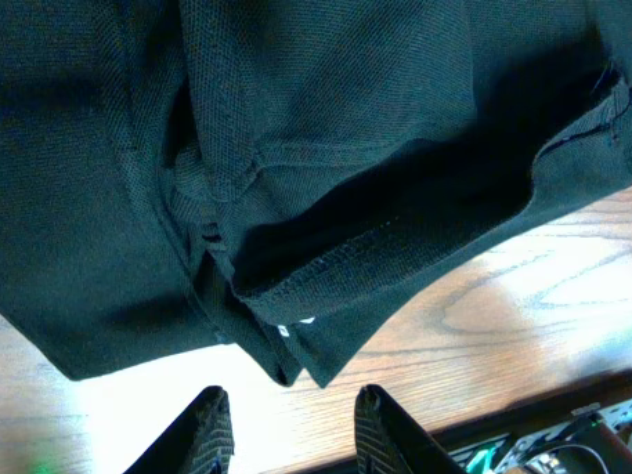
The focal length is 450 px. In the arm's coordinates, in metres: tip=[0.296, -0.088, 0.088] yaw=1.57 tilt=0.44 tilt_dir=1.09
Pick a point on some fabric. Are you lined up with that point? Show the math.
Fabric: at (212, 170)
Going straight down, the gripper lands at: (205, 221)
Offset right in the picture ≈ 0.004 m
Offset up in the picture ≈ 0.021 m
Picture right, in the arm's axes = (cos(yaw), sin(yaw)) = (cos(1.57), sin(1.57)) = (0.001, 1.000)
Picture up, in the arm's axes = (-sin(yaw), cos(yaw)) = (-1.000, 0.001)
Move = offset right · picture right + offset up · picture up = 0.004 · (0.001, 1.000) + 0.021 · (-1.000, 0.001) = (-0.021, 0.004) m
Goal = tip + move = (0.296, -0.088) + (-0.021, 0.004) = (0.275, -0.084) m
Length of the move = √((-0.021)² + 0.004²) = 0.021 m
Lined up (within 0.02 m)? 0.021 ≥ 0.02, so no
